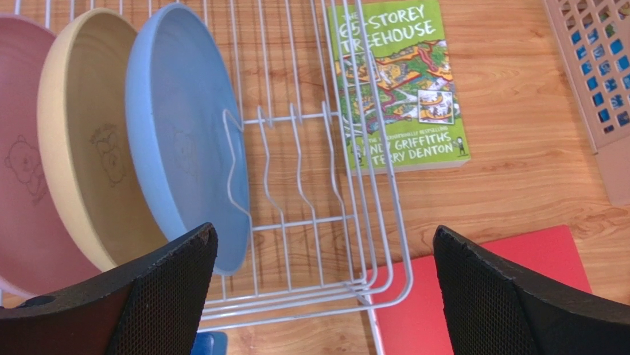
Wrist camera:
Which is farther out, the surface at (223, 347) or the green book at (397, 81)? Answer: the green book at (397, 81)
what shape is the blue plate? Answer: It's round, though it looks like a narrow oval because it's seen at an angle.
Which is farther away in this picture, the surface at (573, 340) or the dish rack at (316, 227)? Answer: the dish rack at (316, 227)
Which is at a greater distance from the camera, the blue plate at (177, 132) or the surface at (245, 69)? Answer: the surface at (245, 69)
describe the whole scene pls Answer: A white wire rack holding pink, cream and blue plates stands on a wood-grain surface. A green paperback lies behind it, with a flat red item at lower right and part of a beige perforated basket at upper right. Two dark gripper fingers come in from the bottom corners.
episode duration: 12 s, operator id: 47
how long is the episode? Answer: 12 s
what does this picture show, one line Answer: A gripper's view of a white wire rack with colored plates on a wooden surface, with a green book and a flat red item nearby.
